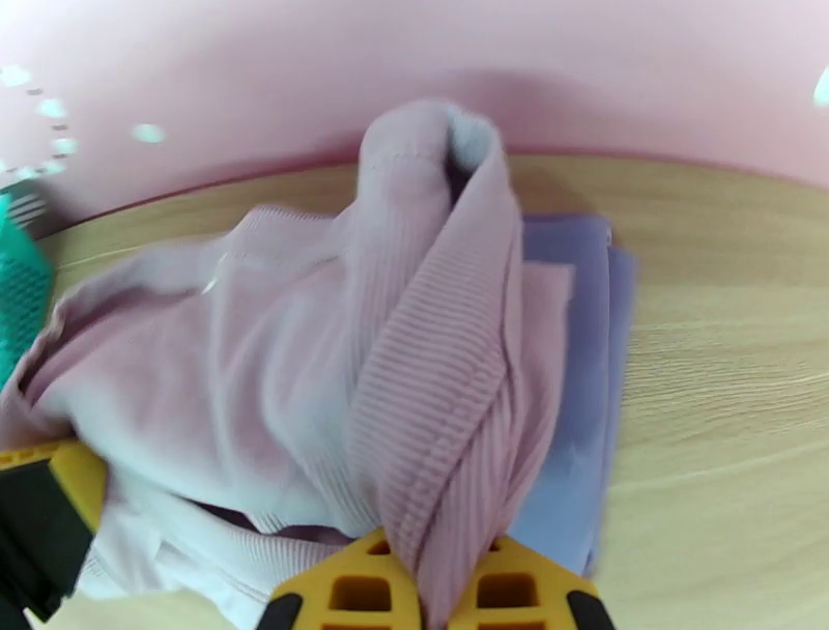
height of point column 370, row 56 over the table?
83 mm

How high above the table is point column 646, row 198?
0 mm

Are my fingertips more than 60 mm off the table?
yes

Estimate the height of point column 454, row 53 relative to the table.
80 mm

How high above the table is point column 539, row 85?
56 mm

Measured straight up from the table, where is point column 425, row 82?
60 mm

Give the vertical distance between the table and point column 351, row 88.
62 mm

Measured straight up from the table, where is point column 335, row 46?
94 mm

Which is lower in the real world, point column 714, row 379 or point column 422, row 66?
point column 714, row 379

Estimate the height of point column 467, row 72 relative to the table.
66 mm

